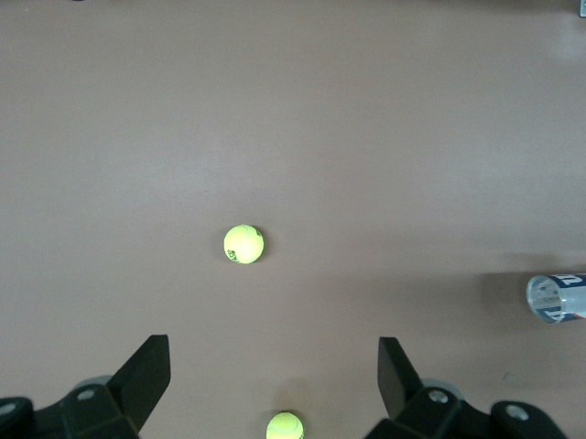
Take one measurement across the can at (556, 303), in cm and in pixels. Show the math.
True size ≈ 8.0 cm
Endpoints: (555, 275), (557, 323)
Apparent size = √((557 − 555)² + (323 − 275)²) = 48 px
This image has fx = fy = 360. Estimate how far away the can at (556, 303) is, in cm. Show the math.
Distance from the camera = focal length × true size / apparent size = 360 × 8.0 / 48 = 60.0 cm
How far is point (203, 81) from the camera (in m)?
0.631
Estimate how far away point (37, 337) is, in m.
0.673
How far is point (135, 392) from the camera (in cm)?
12.1
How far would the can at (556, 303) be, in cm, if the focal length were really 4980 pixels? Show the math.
Distance from the camera = focal length × true size / apparent size = 4980 × 8.0 / 48 = 830.0 cm
